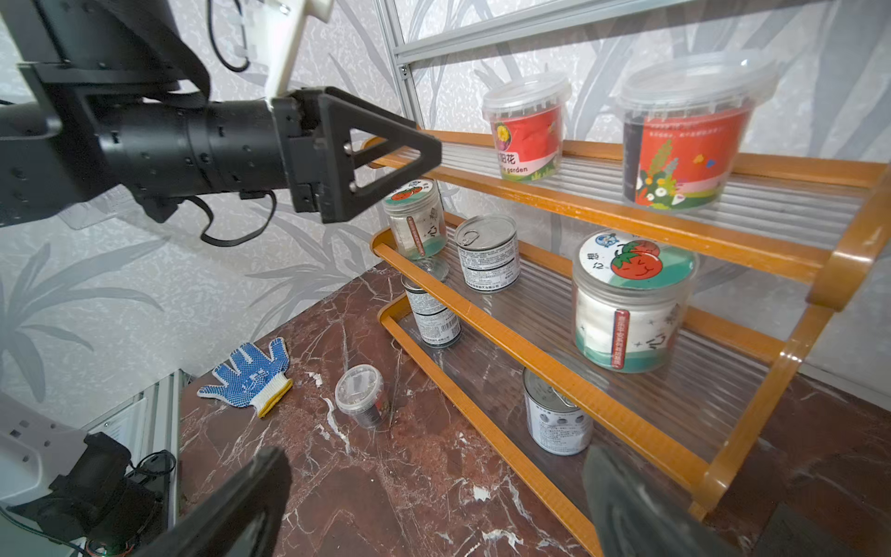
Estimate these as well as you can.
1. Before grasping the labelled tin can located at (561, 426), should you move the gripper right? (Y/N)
Y.
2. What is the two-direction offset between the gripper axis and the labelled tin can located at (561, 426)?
Right 0.130 m, down 0.186 m.
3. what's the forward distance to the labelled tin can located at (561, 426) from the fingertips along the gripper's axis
0.168 m.
